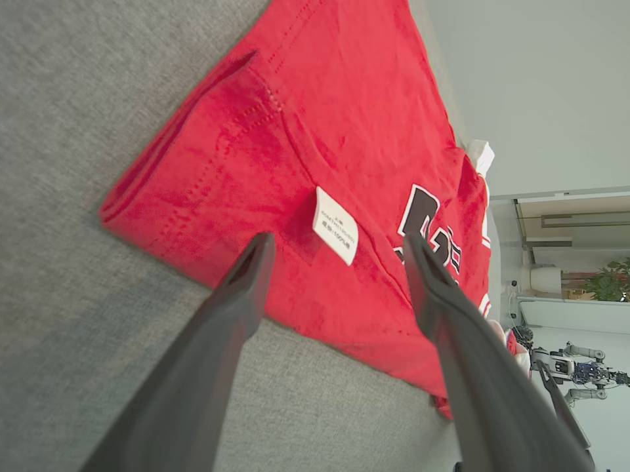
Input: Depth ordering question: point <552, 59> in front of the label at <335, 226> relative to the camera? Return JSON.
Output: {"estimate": false}
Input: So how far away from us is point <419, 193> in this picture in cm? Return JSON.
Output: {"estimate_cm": 22.2}
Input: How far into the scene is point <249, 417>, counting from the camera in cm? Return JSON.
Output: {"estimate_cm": 14.6}
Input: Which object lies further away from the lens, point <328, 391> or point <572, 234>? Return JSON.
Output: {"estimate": "point <572, 234>"}
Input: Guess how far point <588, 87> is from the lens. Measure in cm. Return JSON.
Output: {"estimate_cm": 56.7}
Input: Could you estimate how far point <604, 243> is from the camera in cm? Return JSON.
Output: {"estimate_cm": 338.2}
